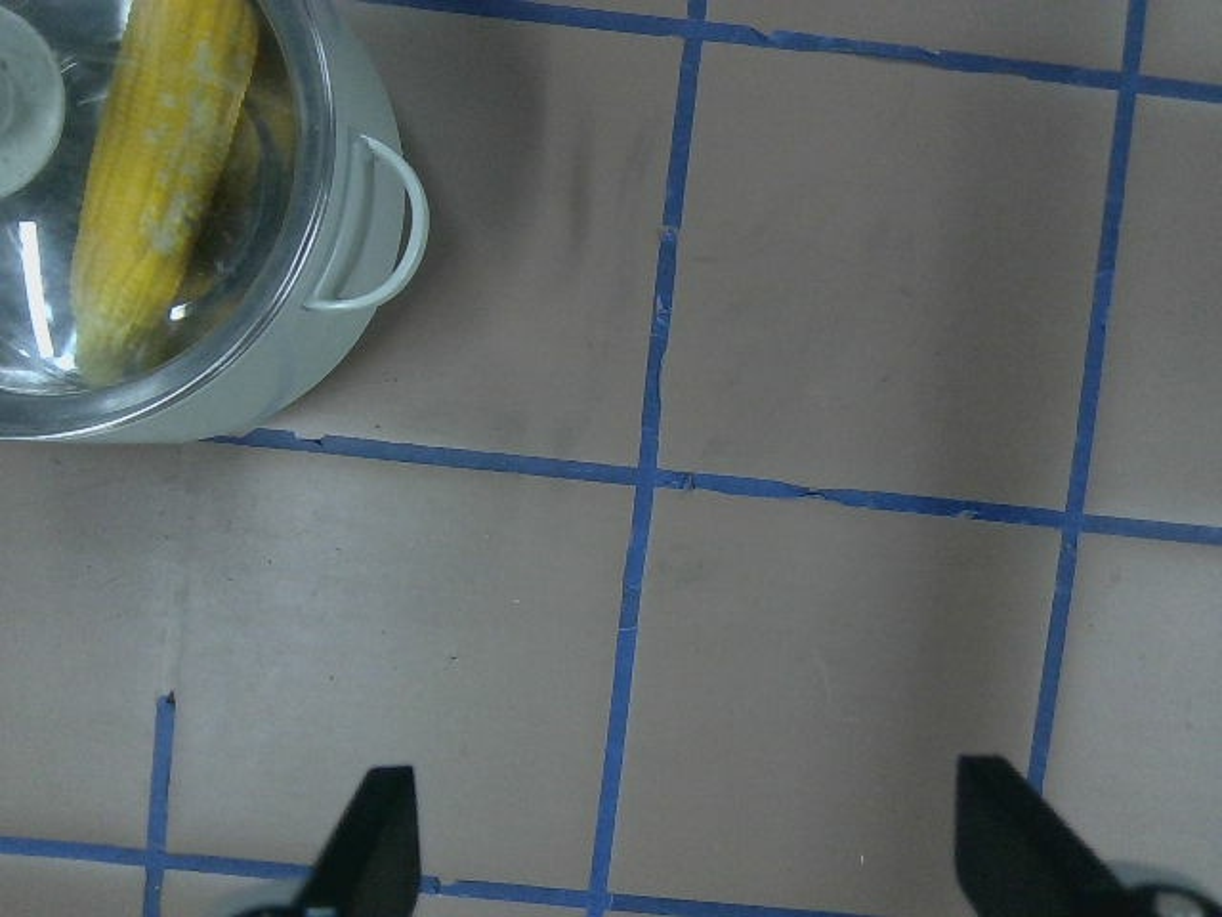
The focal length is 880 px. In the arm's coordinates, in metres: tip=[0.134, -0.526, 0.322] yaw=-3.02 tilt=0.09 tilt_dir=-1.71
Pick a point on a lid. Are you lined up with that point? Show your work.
Lid: at (167, 125)
Spot straight below the gripper: (625, 563)
Gap right in the picture ~ -0.195 m
Gap up in the picture ~ 0.202 m
Picture right, in the arm's axes = (cos(yaw), sin(yaw)) = (cos(-3.02), sin(-3.02)) = (-0.993, -0.121)
Picture up, in the arm's axes = (-sin(yaw), cos(yaw)) = (0.121, -0.993)
Move = gap right * picture right + gap up * picture up = -0.195 * (-0.993, -0.121) + 0.202 * (0.121, -0.993) = (0.218, -0.177) m
Goal = tip + move = (0.134, -0.526) + (0.218, -0.177) = (0.352, -0.703) m
Length of the move = sqrt(0.218**2 + (-0.177)**2) = 0.281 m
Lined up (within 0.02 m)? 0.281 >= 0.02, so no
